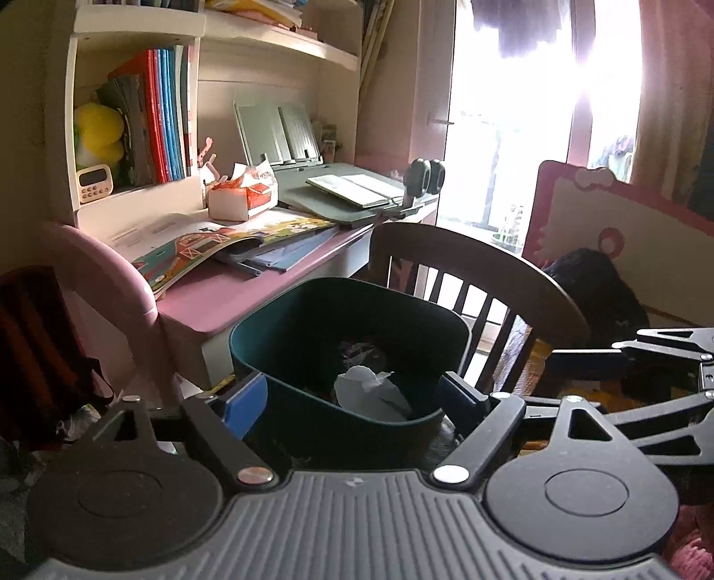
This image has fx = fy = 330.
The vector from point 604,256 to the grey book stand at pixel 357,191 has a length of 831 millimeters.
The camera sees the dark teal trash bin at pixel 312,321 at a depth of 454 millimeters.
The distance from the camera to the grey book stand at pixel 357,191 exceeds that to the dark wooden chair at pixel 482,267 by 233 millimeters.
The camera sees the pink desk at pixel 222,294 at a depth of 389 millimeters.
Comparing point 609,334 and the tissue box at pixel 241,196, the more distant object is point 609,334.
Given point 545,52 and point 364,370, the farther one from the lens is point 545,52.
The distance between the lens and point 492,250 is 510 millimeters.
